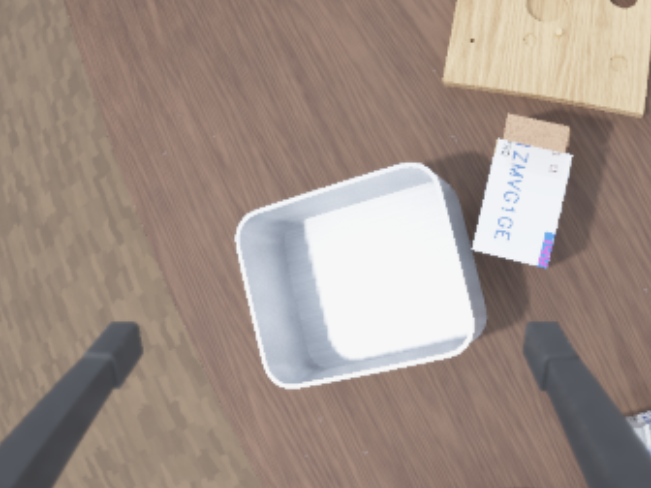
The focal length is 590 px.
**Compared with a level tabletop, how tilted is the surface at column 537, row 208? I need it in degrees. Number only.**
0

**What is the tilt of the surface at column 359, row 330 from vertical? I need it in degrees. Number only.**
90

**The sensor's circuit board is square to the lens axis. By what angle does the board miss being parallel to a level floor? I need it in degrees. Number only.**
22

